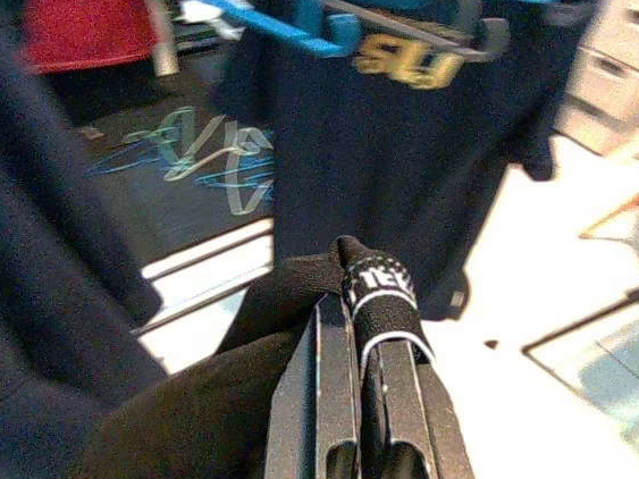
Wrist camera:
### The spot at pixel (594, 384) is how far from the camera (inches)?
40 in.

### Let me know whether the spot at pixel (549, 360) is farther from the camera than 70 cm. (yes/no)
Yes.

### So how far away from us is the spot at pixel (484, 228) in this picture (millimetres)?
802 mm.

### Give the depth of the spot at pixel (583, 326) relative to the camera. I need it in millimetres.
895 mm.

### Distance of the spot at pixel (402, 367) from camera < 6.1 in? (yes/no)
Yes.

